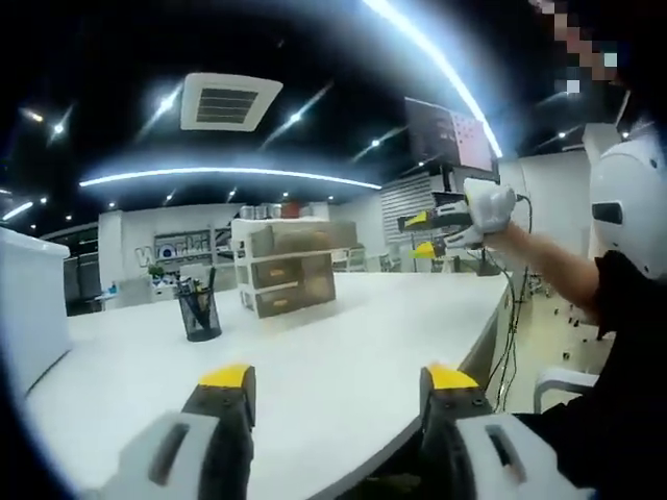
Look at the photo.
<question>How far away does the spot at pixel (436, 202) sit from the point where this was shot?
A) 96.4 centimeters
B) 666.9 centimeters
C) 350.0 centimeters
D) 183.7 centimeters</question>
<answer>A)</answer>
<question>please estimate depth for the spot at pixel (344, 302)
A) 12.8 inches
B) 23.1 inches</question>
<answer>B)</answer>
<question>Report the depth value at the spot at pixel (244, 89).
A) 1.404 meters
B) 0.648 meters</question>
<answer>A)</answer>
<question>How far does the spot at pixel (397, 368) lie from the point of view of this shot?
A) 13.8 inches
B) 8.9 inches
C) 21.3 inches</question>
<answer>B)</answer>
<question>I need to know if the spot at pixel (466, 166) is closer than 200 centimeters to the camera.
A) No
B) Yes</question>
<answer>B)</answer>
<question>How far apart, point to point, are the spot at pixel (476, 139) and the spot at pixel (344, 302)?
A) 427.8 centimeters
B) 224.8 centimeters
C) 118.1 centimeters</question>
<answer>C)</answer>
